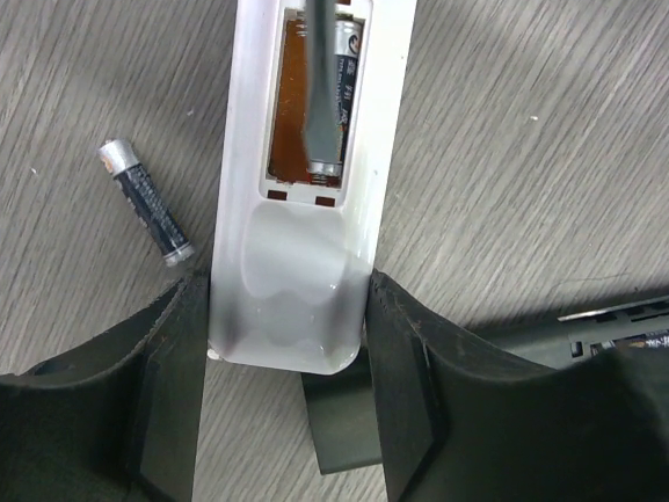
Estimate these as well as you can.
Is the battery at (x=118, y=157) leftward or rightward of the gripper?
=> left
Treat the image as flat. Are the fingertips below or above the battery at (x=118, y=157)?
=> below
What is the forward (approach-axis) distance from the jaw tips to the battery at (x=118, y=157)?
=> approx. 1.0 inches
